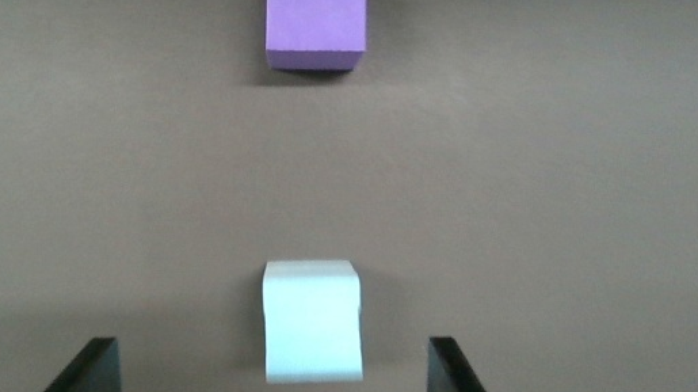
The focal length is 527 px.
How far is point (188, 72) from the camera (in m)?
0.380
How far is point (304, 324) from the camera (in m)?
0.321
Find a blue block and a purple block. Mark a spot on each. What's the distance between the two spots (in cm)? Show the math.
Blue block: pixel (312, 322), depth ~ 32.1 cm
Purple block: pixel (316, 13), depth ~ 32.5 cm
Gap in the image plane ~ 19.1 cm
Depth gap = 32.5 - 32.1 = 0.4 cm
Total distance = sqrt(gap in the image plane**2 + depth gap**2) = sqrt(19.1**2 + 0.4**2) = 19.1 cm
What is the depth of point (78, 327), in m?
0.378
